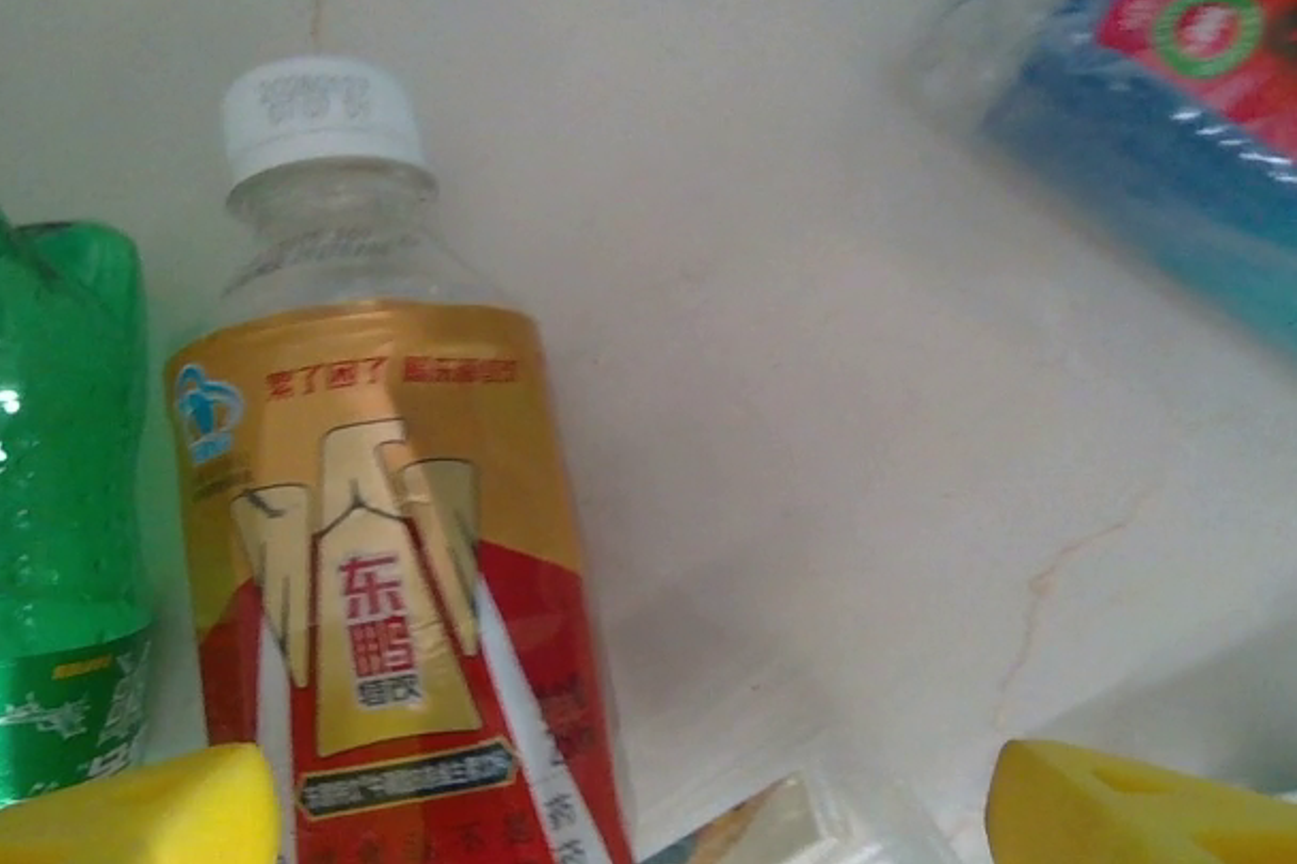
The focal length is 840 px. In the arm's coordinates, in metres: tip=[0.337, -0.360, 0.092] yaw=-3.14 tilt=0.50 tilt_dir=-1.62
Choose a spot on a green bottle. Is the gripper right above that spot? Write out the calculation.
Green bottle: pixel (39, 306)
Going straight down, the gripper lands at: (623, 730)
Gap right in the picture ≈ -0.085 m
Gap up in the picture ≈ 0.062 m
Picture right, in the arm's axes = (cos(yaw), sin(yaw)) = (cos(-3.14), sin(-3.14)) = (-1.000, -0.002)
Picture up, in the arm's axes = (-sin(yaw), cos(yaw)) = (0.002, -1.000)
Move = gap right × picture right + gap up × picture up = -0.085 × (-1.000, -0.002) + 0.062 × (0.002, -1.000) = (0.085, -0.062) m
Target = tip + move = (0.337, -0.360) + (0.085, -0.062) = (0.422, -0.422) m
Length of the move = √(0.085² + (-0.062)²) = 0.105 m
Lined up (within 0.02 m)? 0.105 ≥ 0.02, so no
